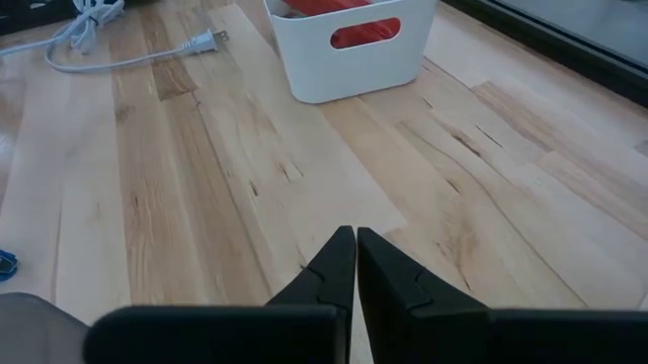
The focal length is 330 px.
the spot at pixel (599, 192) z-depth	220 mm
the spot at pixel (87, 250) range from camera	223 mm
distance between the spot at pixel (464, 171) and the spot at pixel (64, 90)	412 mm
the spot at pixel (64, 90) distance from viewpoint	357 mm
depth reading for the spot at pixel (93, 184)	263 mm
